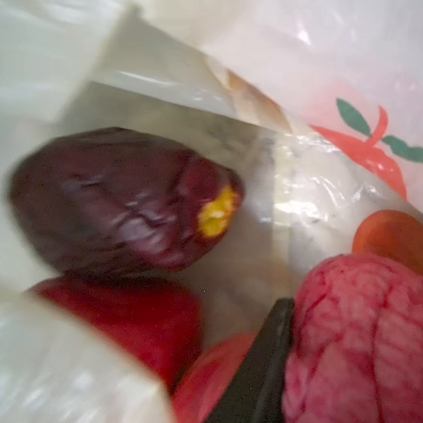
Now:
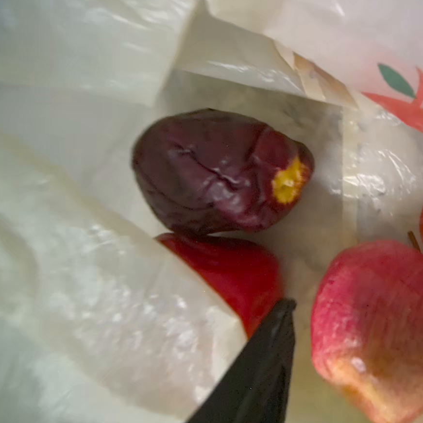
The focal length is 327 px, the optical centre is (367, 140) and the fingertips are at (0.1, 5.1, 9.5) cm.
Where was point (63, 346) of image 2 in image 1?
out of view
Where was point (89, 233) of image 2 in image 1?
out of view
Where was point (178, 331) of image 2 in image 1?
[78, 414]
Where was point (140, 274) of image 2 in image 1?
[24, 350]
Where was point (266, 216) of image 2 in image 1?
[191, 253]
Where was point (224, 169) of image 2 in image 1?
[143, 203]
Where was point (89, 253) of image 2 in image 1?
out of view
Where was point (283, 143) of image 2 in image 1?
[214, 172]
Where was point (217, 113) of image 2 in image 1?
[130, 135]
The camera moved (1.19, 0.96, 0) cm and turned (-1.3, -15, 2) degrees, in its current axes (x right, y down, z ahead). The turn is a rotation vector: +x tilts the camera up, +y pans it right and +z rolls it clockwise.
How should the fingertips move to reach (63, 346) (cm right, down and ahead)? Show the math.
Same point in image 1: out of view, so can't triangulate
Estimated depth ≈ 10.5 cm
Right of the camera ≈ -9.8 cm
Down from the camera ≈ 6.2 cm
Offset = (right, down, depth) - fingertips = (-9.8, 6.2, 10.5) - (0.1, 5.1, 9.5) = (-9.9, 1.1, 1.0) cm
Would closing now pinch that exact spot? no
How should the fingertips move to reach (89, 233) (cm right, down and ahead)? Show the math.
Same point in image 1: out of view, so can't triangulate
Estimated depth ≈ 10.9 cm
Right of the camera ≈ -9.3 cm
Down from the camera ≈ 2.9 cm
Offset = (right, down, depth) - fingertips = (-9.3, 2.9, 10.9) - (0.1, 5.1, 9.5) = (-9.4, -2.2, 1.4) cm
Would closing now pinch that exact spot? no
